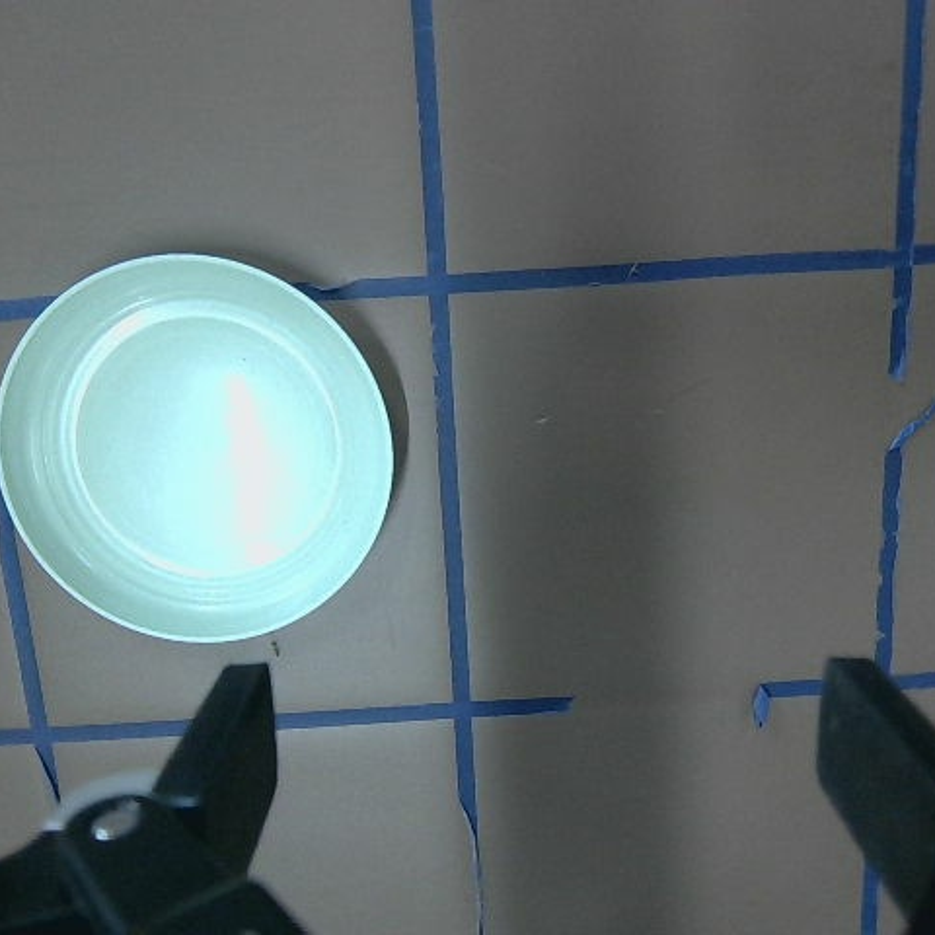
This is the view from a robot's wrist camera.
**How far does the pale mint-green plate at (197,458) sit to either side of the jaws (meters)?**
left by 0.166

**Given the gripper's current pointing direction, how far ahead of the fingertips is the pale mint-green plate (meters)? Digits only.**
0.314

